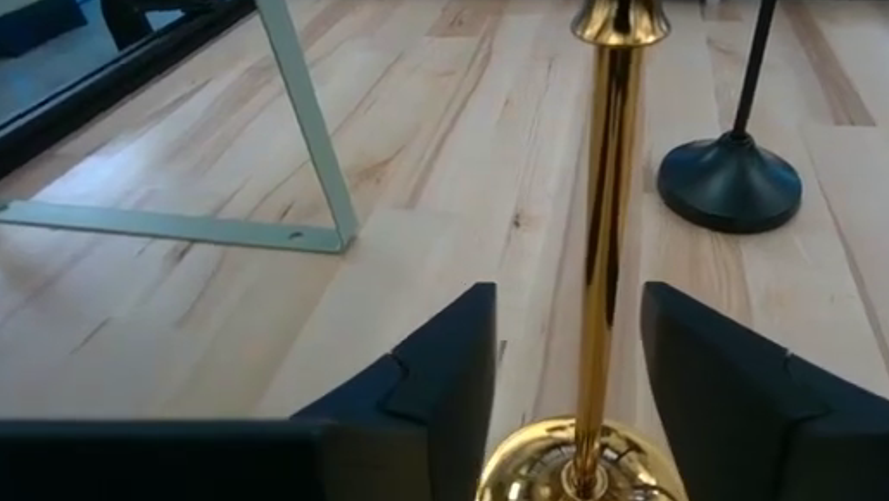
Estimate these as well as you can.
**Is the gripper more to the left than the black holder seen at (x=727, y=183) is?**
yes

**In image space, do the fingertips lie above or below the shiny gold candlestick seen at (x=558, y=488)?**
above

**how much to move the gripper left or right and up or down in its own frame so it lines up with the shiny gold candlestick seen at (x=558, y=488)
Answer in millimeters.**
right 1 millimeter, then down 78 millimeters

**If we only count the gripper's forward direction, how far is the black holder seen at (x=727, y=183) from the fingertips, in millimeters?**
160 millimeters

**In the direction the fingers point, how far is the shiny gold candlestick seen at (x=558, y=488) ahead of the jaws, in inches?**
1.3 inches

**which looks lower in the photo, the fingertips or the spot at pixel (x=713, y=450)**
the spot at pixel (x=713, y=450)

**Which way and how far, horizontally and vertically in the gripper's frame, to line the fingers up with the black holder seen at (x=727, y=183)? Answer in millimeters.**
right 88 millimeters, then down 22 millimeters

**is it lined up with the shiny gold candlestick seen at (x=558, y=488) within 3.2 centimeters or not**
no

